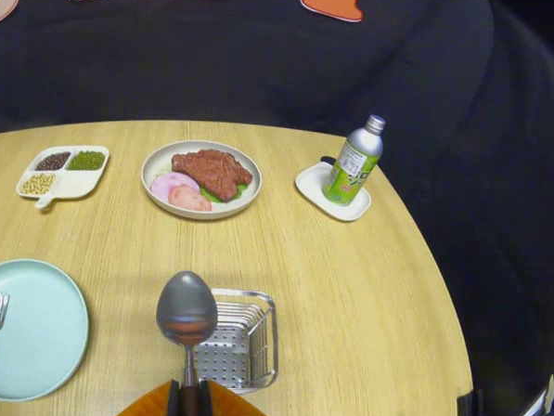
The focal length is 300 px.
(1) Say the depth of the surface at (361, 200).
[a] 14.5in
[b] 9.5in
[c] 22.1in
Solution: [c]
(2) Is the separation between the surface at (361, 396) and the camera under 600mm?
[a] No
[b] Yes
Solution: [b]
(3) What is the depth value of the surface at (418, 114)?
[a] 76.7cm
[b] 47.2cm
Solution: [a]
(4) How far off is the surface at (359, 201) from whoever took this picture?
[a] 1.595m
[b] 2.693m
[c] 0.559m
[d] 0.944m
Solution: [c]
